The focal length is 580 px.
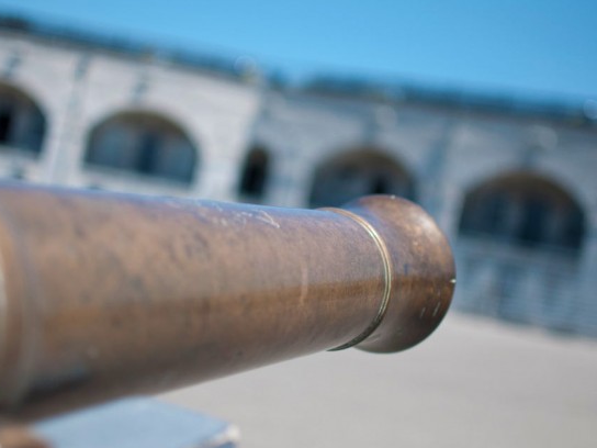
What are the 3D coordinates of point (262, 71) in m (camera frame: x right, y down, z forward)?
(-1.41, -6.01, 22.87)

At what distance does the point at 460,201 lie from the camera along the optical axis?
67.8ft

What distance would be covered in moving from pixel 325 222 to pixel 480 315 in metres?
17.2

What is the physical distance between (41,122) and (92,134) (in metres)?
2.82

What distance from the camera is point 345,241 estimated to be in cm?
172

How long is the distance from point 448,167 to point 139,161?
13243mm

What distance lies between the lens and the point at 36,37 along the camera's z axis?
22585mm

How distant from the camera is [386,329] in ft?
6.81

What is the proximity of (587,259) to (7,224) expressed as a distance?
67.8 feet

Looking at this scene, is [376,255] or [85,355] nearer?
[85,355]

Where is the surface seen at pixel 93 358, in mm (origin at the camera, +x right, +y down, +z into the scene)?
(-341, 224, 960)

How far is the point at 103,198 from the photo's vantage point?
3.63 feet

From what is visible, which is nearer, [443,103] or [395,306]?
[395,306]

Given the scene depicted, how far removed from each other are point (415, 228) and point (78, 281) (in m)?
1.46

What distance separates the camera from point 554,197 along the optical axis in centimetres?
2294

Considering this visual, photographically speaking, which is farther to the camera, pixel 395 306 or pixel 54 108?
pixel 54 108

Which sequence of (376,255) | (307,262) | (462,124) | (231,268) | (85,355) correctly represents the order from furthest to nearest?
(462,124) > (376,255) > (307,262) > (231,268) > (85,355)

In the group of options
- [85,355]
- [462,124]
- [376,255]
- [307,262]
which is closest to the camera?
[85,355]

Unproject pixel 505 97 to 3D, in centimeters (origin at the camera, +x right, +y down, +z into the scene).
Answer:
(742, -455, 2096)

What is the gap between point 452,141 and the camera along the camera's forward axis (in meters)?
20.5

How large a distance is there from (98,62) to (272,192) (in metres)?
8.53

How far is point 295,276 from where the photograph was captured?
140 cm

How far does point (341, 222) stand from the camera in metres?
1.84
